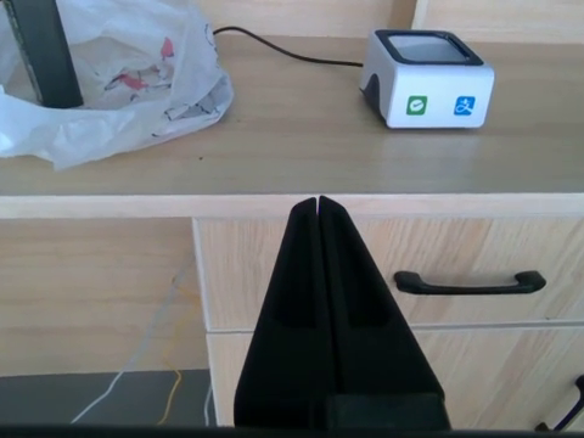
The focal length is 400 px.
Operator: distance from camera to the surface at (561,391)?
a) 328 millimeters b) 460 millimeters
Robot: b
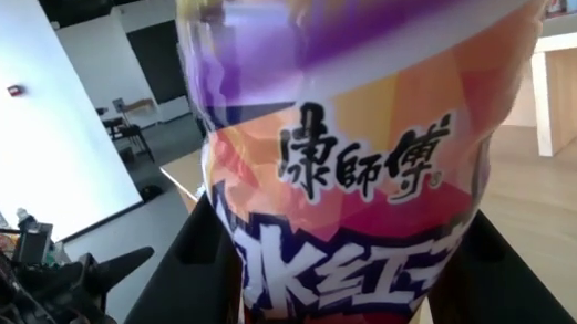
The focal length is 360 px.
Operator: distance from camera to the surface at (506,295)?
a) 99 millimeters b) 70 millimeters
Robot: b
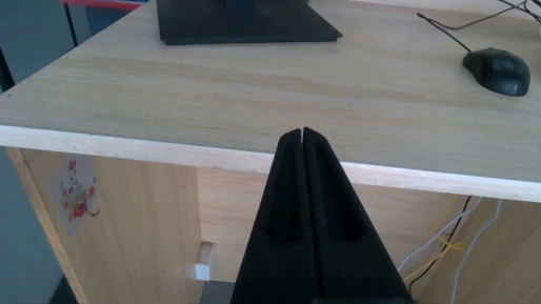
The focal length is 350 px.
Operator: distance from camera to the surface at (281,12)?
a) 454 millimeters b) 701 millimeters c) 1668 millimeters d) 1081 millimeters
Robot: a
